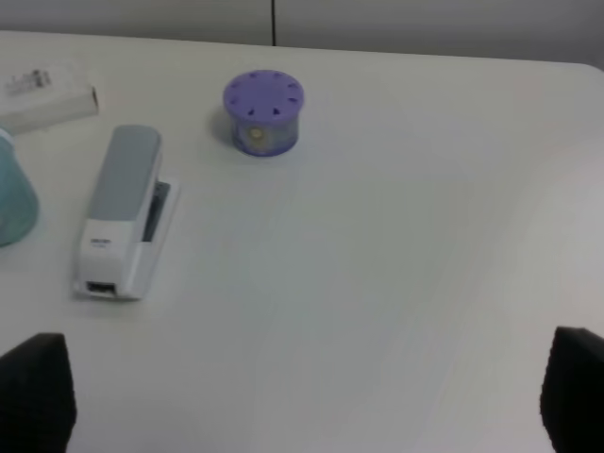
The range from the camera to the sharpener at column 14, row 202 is 46.2 cm.
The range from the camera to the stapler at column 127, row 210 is 41.1 cm.
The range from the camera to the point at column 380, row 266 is 47.4 cm.
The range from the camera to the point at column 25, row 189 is 47.8 cm.
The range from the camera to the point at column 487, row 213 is 51.8 cm.
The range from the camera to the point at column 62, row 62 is 60.8 cm.
